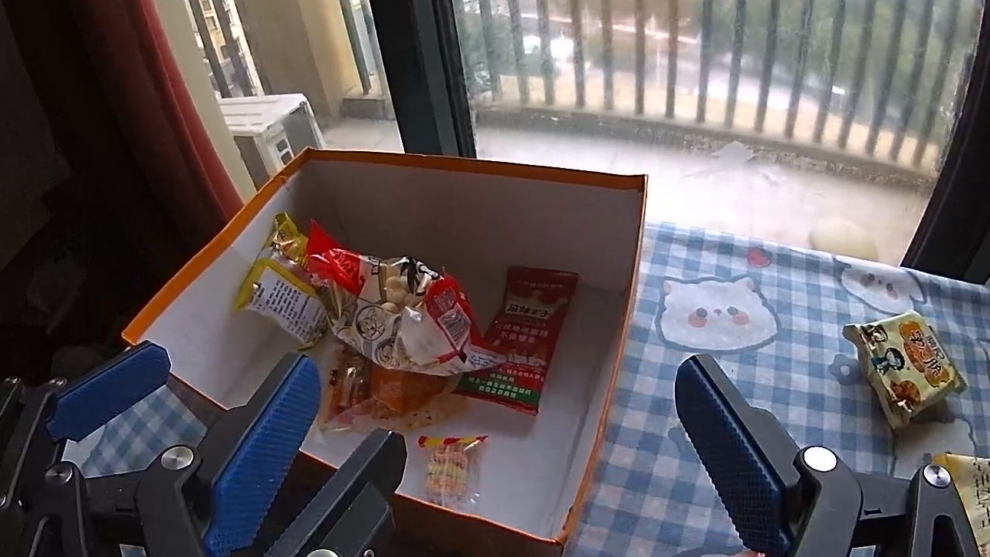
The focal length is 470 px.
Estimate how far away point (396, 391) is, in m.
0.296
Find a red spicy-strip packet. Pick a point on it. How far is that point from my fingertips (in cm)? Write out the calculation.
Where the fingertips would meet: at (500, 359), depth ≈ 12.9 cm
Red spicy-strip packet: at (531, 318), depth ≈ 34.4 cm
Forward = object depth − fingertip depth = 34.4 − 12.9 = 21.5 cm
Right of the fingertips ≈ 2.4 cm
Down from the fingertips ≈ 2.9 cm
Straight-line distance = √(forward² + right² + down²) = √(21.5² + 2.4² + 2.9²) = 21.8 cm
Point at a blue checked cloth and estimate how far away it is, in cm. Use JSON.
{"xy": [765, 307], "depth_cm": 33.6}
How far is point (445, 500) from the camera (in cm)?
24.3
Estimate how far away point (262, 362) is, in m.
0.345
